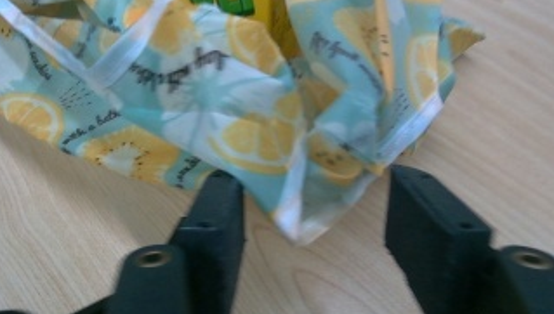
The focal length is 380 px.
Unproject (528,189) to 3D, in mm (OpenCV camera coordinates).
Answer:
(136, 18, 199)

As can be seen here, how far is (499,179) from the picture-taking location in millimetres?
202

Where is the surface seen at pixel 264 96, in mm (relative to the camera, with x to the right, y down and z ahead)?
(-3, -17, 110)

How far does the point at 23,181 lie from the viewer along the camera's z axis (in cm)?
19.2

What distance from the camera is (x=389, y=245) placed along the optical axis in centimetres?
9.6

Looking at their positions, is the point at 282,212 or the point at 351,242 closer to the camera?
the point at 282,212

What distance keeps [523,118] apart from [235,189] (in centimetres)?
21.4

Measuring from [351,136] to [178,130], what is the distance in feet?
0.181

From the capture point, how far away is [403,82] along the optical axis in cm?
11.9

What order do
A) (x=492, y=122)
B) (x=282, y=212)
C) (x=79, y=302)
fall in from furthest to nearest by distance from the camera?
1. (x=492, y=122)
2. (x=79, y=302)
3. (x=282, y=212)

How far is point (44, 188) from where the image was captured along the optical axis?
189mm

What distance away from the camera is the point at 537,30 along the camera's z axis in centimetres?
28.2

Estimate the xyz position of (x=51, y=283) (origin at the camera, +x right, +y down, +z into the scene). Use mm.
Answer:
(-97, 55, 162)

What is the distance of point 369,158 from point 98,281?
12.7 centimetres

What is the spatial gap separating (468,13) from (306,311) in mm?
259

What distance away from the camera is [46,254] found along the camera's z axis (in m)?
0.170

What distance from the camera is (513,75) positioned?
251 mm

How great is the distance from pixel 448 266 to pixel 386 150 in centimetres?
5.7

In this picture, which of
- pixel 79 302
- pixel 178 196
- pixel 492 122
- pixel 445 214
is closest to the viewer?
pixel 445 214

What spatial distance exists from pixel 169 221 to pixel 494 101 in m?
0.207

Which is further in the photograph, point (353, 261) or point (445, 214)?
point (353, 261)

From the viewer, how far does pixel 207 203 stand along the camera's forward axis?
0.084 m

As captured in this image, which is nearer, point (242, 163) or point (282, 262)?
point (242, 163)
